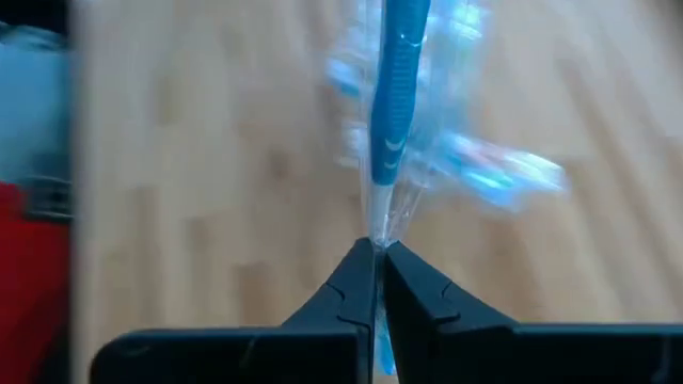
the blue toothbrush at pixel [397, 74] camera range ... 91 mm
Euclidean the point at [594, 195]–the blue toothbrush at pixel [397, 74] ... 314 mm
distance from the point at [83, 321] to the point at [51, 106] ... 292 mm
